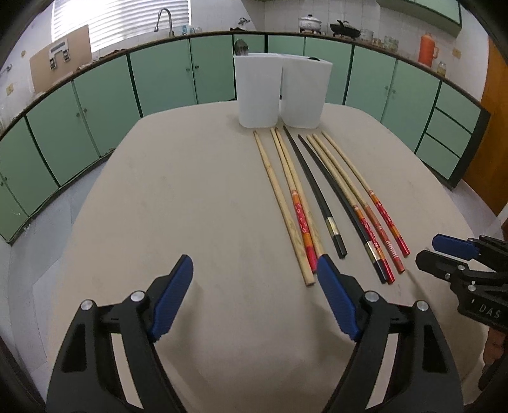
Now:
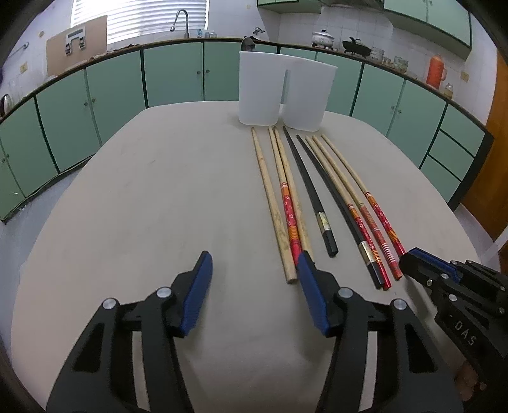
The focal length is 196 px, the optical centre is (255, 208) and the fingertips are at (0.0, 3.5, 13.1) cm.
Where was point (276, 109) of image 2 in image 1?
[276, 108]
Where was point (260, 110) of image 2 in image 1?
[261, 112]
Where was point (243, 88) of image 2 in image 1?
[242, 91]
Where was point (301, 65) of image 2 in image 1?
[298, 64]
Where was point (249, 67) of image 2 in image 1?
[246, 71]
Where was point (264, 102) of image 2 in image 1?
[263, 104]
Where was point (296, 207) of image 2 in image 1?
[307, 214]
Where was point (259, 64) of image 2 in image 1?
[256, 67]
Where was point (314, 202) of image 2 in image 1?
[322, 207]
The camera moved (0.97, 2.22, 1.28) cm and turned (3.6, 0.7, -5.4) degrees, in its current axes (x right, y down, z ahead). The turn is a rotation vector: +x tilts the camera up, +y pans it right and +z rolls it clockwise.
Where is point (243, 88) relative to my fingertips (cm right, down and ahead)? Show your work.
Match in image 1: (242, 91)
Lens distortion: too large to triangulate
Depth ≈ 25.3 cm
Right of the camera ≈ -1.7 cm
Down from the camera ≈ -18.0 cm
Offset = (right, down, depth) - fingertips = (-1.7, -18.0, 25.3) - (0.0, 3.5, 13.1) = (-1.7, -21.5, 12.2) cm
Between the fingers? no
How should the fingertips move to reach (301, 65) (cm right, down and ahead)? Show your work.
Match in image 1: (298, 64)
Lens distortion: too large to triangulate
Depth ≈ 22.1 cm
Right of the camera ≈ 6.6 cm
Down from the camera ≈ -20.6 cm
Offset = (right, down, depth) - fingertips = (6.6, -20.6, 22.1) - (0.0, 3.5, 13.1) = (6.6, -24.1, 9.0) cm
Between the fingers? no
